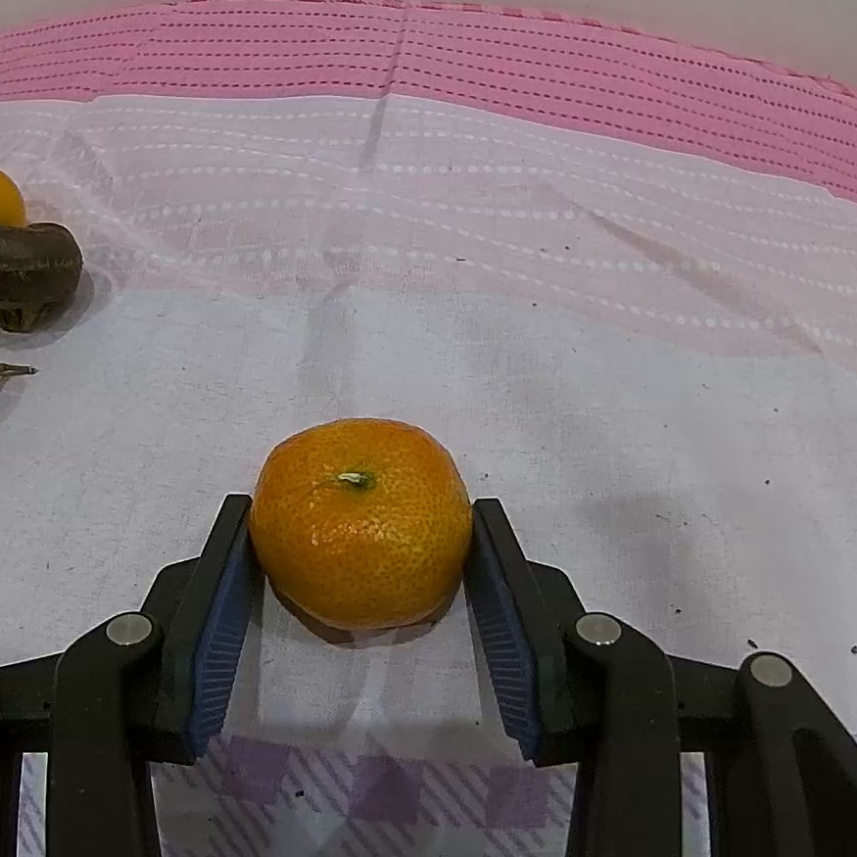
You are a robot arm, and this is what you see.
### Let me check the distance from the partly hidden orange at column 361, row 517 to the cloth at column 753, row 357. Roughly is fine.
14 centimeters or so.

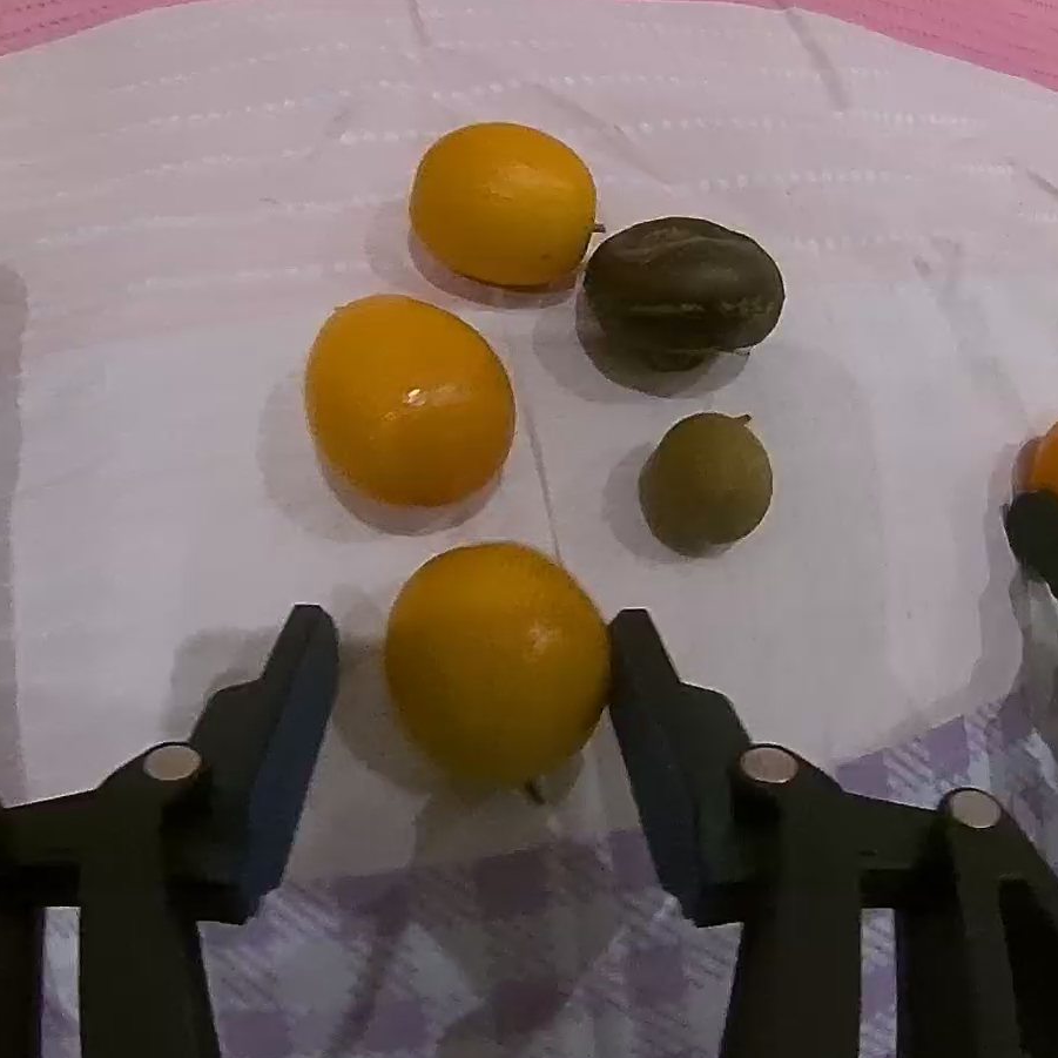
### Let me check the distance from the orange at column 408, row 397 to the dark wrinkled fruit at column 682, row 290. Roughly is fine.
6 centimeters or so.

